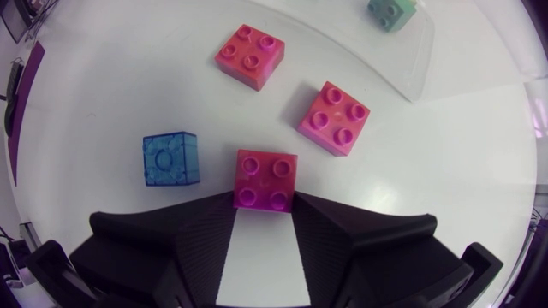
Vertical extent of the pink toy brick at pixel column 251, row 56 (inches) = 1
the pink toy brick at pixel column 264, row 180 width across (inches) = 1
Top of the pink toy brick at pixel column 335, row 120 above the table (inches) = 1
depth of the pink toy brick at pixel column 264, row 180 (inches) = 4
